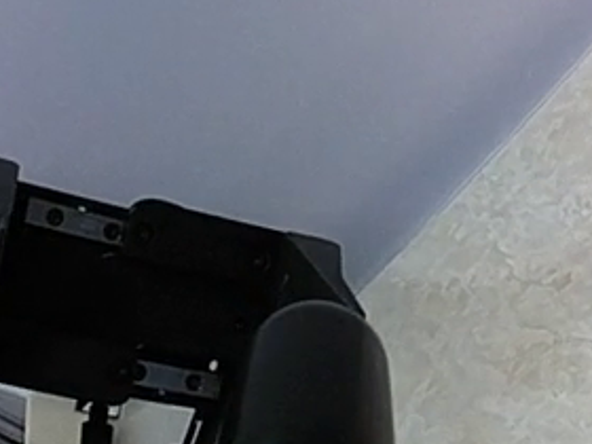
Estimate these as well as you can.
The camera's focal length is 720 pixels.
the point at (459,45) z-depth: 69.5 cm
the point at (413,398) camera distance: 60.4 cm
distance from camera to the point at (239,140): 67.7 cm
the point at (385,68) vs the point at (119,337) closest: the point at (119,337)
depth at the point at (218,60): 63.3 cm
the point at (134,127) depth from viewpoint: 64.1 cm
